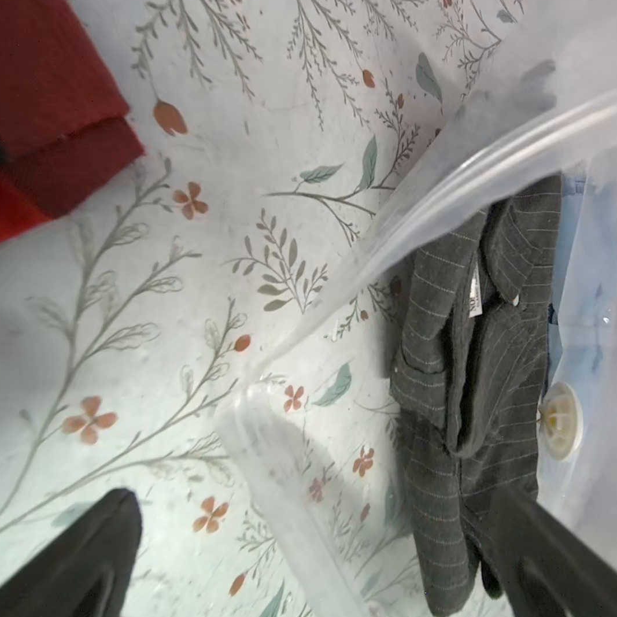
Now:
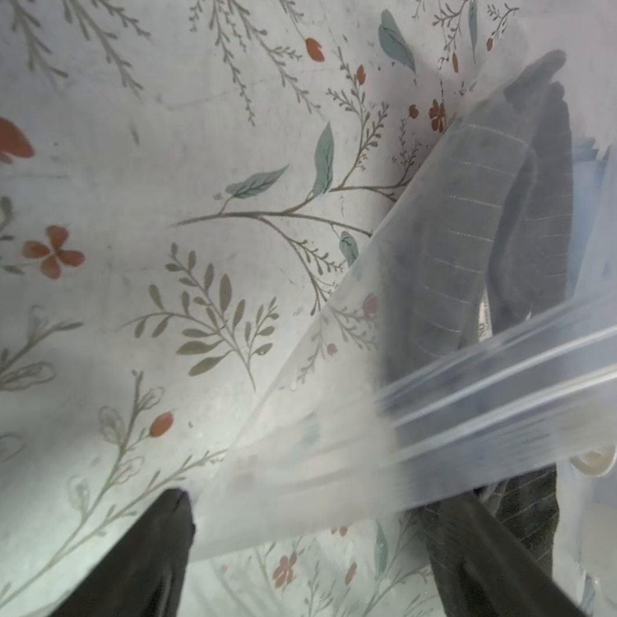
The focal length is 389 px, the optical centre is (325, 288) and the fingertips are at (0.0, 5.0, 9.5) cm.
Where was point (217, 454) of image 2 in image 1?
[276, 377]
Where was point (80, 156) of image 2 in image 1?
[212, 137]
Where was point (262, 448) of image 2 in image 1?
[308, 383]
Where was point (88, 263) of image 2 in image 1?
[210, 212]
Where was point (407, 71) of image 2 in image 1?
[436, 101]
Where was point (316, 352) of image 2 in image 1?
[352, 314]
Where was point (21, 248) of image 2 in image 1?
[173, 194]
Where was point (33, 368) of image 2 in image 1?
[170, 279]
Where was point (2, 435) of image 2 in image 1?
[148, 323]
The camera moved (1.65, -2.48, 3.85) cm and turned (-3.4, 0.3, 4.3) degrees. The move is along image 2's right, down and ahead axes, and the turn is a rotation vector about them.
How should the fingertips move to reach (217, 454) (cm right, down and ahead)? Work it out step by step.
Same point in image 1: (276, 377)
Lens distortion: small
Corrected for the turn = (276, 377) rotated by (3.4, -0.3, -4.3) degrees = (280, 357)
Parallax in y = 357 − 454 = -97 px
Pixels from centre = 357 − 288 = 69 px
Depth = (focal length × move down − pixels from centre × move ahead) ÷ parallax = (389 × (-2.48) − 69 × 3.85) ÷ (-97) = (-964.72 − 265.65) ÷ (-97) = -1230.37 ÷ (-97) = 12.7 cm
Right of the camera ≈ -3.5 cm
Down from the camera ≈ 5.1 cm
From the fingertips = (right, down, depth) − fingertips = (-3.5, 5.1, 12.7) − (0.0, 5.0, 9.5) = (-3.5, 0.1, 3.2) cm
Is that point where the fingertips would close? no
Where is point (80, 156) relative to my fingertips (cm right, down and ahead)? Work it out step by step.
Same point in image 1: (212, 137)
Lens distortion: small
Corrected for the turn = (212, 137) rotated by (3.4, -0.3, -4.3) degrees = (195, 119)
Parallax in x = 195 − 80 = 115 px
Pixels from centre = 195 − 325 = -130 px
Depth = (focal length × move right − pixels from centre × move ahead) ÷ parallax = (389 × 1.65 − (-130) × 3.85) ÷ 115 = (641.85 − (-500.5)) ÷ 115 = 1142.35 ÷ 115 = 9.9 cm
Right of the camera ≈ -6.2 cm
Down from the camera ≈ -3.2 cm
From the fingertips = (right, down, depth) − fingertips = (-6.2, -3.2, 9.9) − (0.0, 5.0, 9.5) = (-6.2, -8.2, 0.4) cm
Is that point where the fingertips would close? no
